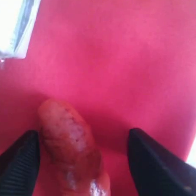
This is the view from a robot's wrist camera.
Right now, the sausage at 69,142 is 17 millimetres from the gripper tips.
